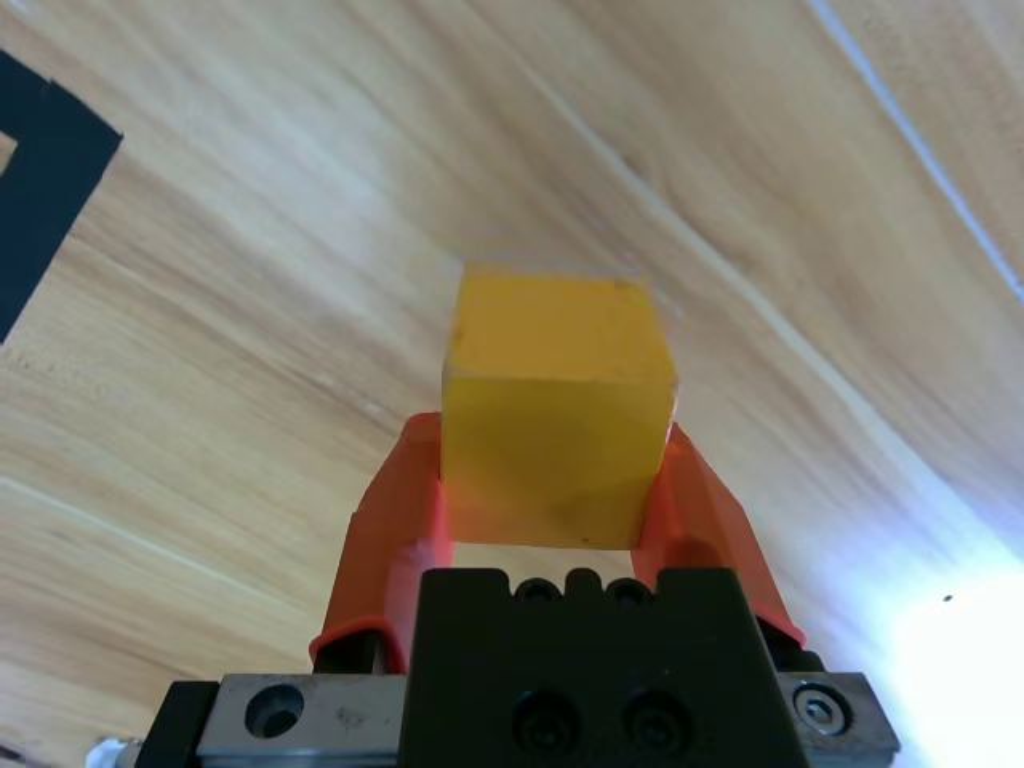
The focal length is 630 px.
What's the actual width across the yellow cube?
A: 4.2 centimeters
B: 1.4 centimeters
C: 2.4 centimeters
Answer: A
